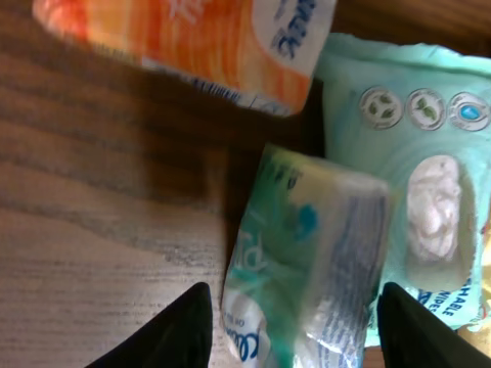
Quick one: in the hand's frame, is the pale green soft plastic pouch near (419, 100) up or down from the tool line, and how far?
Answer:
5.0 centimeters up
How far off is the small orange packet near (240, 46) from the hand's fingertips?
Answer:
7.3 centimeters
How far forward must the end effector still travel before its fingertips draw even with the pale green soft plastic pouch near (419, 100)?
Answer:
3.6 centimeters
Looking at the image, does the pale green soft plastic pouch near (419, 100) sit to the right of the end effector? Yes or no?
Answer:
yes
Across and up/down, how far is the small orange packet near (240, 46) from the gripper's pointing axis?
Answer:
1.3 centimeters left; 6.6 centimeters up
